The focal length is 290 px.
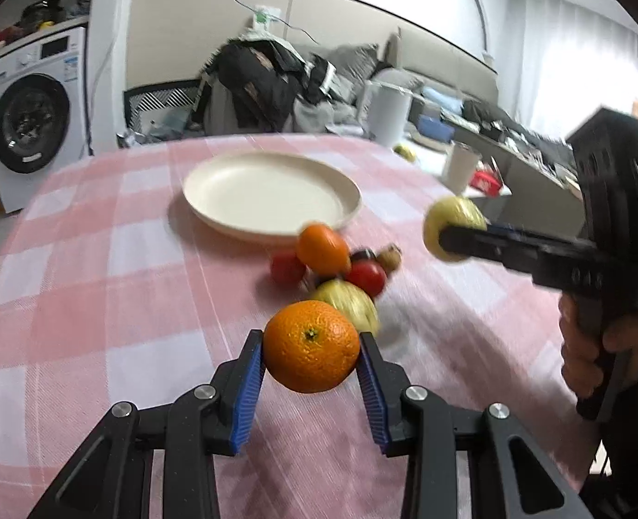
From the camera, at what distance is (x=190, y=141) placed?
51.2 centimetres

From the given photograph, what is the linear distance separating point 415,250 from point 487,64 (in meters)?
4.094

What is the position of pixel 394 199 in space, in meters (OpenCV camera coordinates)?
(0.121, -0.097, 0.440)

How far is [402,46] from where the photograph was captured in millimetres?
1903

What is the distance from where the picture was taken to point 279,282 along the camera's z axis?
0.244 metres

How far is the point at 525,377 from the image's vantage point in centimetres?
20.8

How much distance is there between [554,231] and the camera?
98.4cm

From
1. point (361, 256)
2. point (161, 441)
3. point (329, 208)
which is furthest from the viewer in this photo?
point (329, 208)

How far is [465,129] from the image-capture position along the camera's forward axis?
4.318 feet

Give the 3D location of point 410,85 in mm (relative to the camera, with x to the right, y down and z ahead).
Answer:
(639, -1207, 1642)

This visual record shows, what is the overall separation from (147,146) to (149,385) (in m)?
0.509

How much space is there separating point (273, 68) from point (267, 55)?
86mm

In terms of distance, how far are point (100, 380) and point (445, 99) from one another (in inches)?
109.19

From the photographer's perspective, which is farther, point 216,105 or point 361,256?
point 216,105

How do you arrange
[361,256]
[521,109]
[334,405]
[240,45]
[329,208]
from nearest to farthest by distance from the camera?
[334,405] → [361,256] → [329,208] → [240,45] → [521,109]

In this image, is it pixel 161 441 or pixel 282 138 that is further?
pixel 282 138

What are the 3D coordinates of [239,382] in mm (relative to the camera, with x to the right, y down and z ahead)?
(-25, 38, 80)

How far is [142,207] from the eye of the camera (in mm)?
311

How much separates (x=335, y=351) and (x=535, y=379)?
0.824 ft

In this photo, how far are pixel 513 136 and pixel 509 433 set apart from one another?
1851 millimetres

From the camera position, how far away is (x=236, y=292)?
239 mm

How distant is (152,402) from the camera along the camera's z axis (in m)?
0.147
